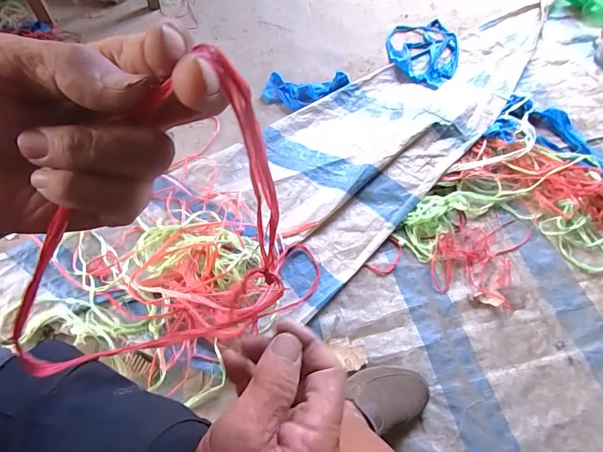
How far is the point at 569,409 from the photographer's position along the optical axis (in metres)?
0.758

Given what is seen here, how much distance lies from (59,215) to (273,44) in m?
1.346

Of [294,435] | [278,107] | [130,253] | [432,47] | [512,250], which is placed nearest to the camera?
[294,435]

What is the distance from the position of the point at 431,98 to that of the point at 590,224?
0.524 metres

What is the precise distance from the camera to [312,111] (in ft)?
3.611

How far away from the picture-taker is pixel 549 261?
0.909 metres

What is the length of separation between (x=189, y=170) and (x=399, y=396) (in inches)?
28.20

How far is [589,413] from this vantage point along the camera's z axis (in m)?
0.758

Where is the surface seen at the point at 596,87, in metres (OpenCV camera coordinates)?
(0.984, -0.469, 1.277)

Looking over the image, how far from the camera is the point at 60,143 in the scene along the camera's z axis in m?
0.136

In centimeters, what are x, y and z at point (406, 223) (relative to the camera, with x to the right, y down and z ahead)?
(25.1, -0.9, 90.2)

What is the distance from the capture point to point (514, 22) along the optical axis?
4.704 ft

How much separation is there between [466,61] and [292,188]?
837mm

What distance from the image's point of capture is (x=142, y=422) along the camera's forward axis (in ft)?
0.905

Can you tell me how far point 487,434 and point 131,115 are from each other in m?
0.827

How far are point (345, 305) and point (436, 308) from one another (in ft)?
0.648

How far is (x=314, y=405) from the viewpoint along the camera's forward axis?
0.210 m

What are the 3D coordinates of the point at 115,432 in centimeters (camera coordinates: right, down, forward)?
(-13.7, 15.2, 26.7)

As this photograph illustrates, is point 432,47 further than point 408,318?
Yes

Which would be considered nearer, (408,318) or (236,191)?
(408,318)

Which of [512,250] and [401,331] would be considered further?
[512,250]

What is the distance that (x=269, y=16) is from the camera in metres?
1.402

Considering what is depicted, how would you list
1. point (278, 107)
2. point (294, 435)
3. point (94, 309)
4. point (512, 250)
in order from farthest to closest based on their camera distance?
point (278, 107)
point (512, 250)
point (94, 309)
point (294, 435)
